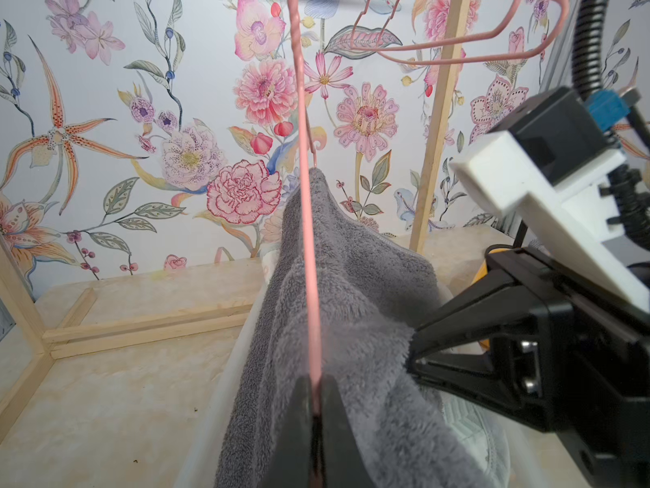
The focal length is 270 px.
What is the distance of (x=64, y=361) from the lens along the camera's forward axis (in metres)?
0.392

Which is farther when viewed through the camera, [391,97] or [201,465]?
[391,97]

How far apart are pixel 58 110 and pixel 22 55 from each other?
0.074 meters

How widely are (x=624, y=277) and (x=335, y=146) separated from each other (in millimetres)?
537

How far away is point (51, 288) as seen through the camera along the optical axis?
1.723 ft

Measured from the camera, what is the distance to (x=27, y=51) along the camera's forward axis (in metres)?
0.386

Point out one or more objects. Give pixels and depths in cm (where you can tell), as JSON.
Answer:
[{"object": "pink wire hanger", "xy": [308, 253]}, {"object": "pale mint-and-white cloth", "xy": [474, 427], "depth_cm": 24.3}]

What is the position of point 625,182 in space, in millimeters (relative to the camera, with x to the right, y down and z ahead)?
(130, -25, 121)

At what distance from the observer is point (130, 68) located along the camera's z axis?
1.418 feet

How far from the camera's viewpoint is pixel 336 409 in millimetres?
79

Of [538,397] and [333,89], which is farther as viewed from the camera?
[333,89]

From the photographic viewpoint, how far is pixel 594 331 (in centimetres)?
11.6

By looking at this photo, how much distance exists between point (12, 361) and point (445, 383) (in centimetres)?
58.0

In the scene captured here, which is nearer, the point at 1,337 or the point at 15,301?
the point at 15,301

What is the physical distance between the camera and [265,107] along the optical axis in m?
0.519

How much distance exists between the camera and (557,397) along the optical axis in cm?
13.0

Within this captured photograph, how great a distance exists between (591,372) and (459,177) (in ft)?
0.304

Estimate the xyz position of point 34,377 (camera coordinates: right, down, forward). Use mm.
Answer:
(-386, 166, 355)
